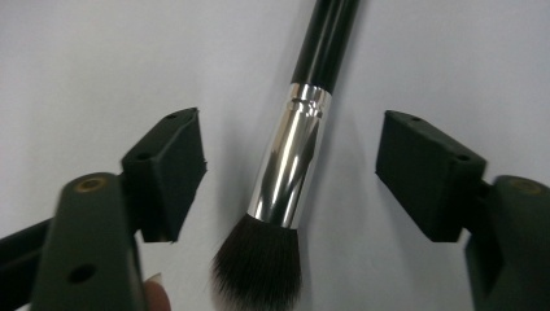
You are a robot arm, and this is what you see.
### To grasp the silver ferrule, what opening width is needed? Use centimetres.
1.8

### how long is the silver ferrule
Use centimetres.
5.1

